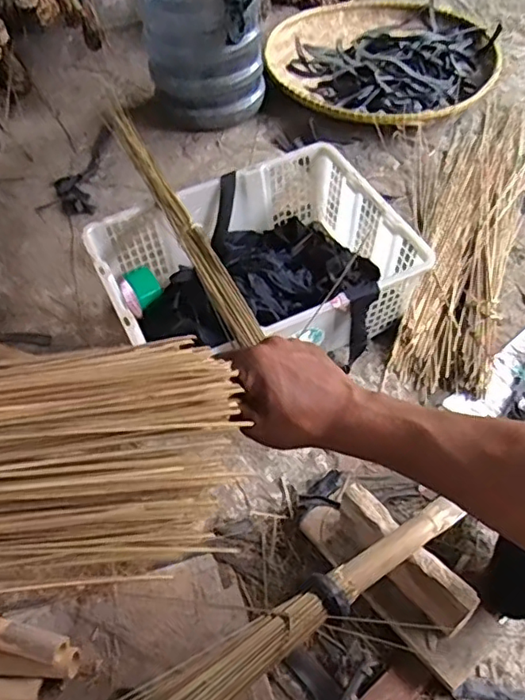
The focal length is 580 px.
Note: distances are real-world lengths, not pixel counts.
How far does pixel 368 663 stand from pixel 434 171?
3.070 ft

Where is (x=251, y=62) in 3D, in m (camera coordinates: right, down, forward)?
(-0.022, -0.601, 1.264)

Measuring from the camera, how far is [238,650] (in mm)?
547

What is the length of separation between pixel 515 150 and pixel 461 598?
938 mm

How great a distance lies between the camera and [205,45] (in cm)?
115.1

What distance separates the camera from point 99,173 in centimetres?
129.6

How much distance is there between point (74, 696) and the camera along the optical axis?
2.252 ft

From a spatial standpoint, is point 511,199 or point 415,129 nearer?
point 511,199

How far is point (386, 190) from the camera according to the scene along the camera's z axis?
1.180 meters

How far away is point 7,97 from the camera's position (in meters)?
1.425

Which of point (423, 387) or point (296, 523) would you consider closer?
point (296, 523)

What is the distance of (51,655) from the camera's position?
2.207 ft

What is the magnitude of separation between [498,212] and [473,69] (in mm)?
440

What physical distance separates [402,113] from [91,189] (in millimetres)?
669

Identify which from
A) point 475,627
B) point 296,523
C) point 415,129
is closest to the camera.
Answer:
point 475,627

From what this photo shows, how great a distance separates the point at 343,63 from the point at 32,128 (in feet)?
2.440

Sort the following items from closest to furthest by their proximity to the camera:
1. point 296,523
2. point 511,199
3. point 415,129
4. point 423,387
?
point 296,523, point 423,387, point 511,199, point 415,129

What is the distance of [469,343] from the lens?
92.8 cm

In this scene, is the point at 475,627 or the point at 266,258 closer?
the point at 475,627

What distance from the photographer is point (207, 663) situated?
536 millimetres

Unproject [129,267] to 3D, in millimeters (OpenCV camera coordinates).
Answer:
(-232, -143, 1034)

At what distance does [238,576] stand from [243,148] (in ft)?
2.934

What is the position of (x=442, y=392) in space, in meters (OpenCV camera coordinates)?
(0.278, 0.067, 0.900)
